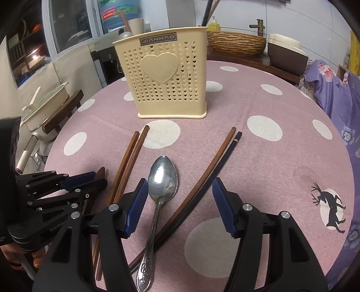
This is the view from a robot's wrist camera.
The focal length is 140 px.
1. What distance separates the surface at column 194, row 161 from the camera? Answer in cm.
18.3
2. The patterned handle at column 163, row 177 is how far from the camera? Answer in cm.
15.0
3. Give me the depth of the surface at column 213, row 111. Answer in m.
0.255
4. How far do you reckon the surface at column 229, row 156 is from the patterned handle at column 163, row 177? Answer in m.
0.094
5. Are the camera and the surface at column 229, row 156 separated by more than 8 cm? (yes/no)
yes
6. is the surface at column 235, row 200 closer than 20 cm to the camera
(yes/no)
yes
